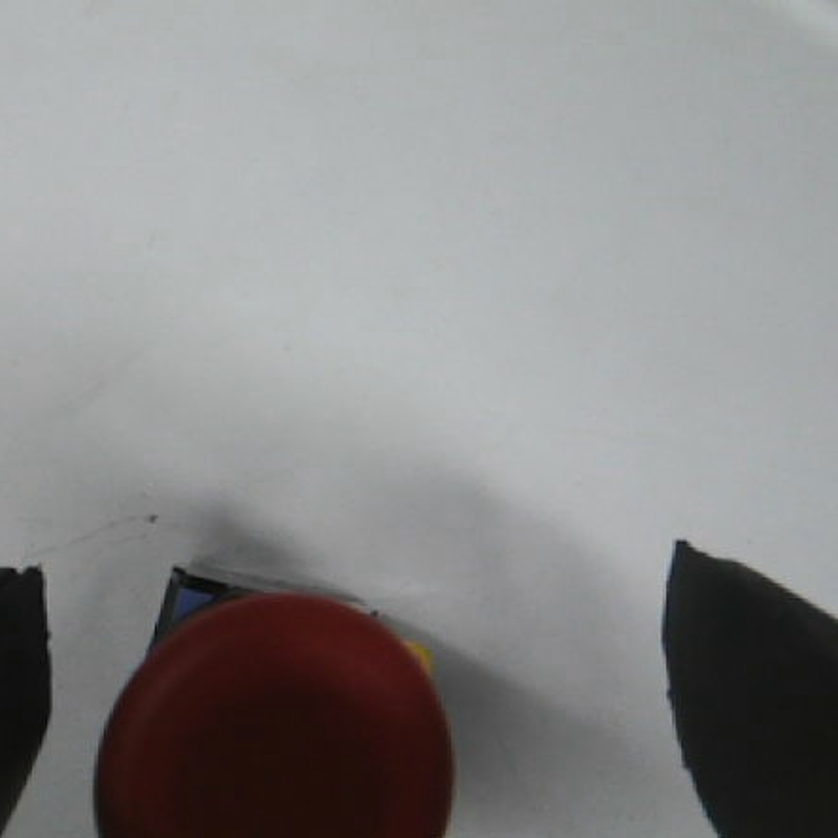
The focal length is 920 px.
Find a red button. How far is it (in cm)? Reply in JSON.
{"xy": [276, 746], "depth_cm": 9.9}
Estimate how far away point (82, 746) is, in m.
0.167
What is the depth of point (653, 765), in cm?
18.0
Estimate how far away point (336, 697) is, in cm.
10.0
